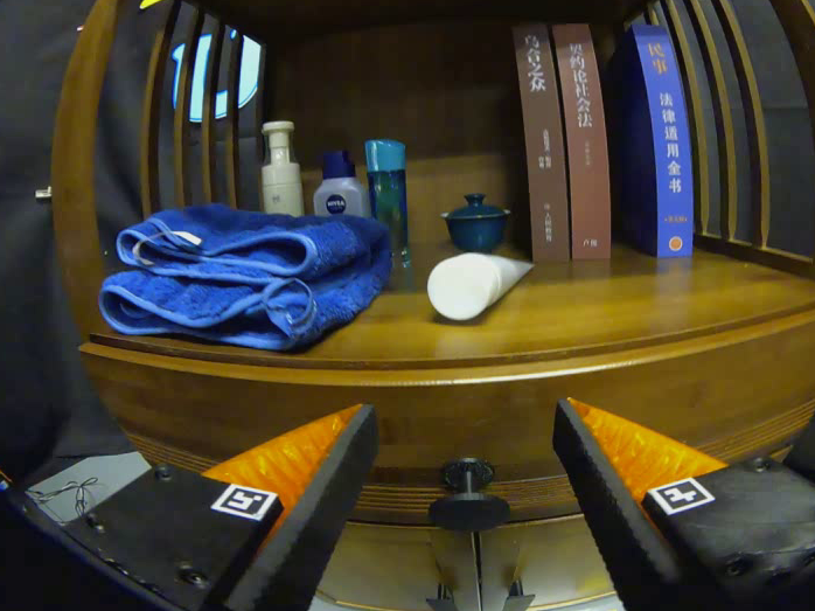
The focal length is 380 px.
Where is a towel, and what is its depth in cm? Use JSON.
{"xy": [243, 276], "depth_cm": 18.1}
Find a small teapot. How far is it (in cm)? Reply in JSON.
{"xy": [476, 224], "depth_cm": 38.7}
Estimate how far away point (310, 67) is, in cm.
45.4
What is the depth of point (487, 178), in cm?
48.9
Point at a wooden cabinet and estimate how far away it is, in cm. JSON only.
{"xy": [454, 391], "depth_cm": 15.0}
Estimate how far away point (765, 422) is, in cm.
15.5
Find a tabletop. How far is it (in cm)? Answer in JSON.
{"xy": [641, 304], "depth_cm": 21.4}
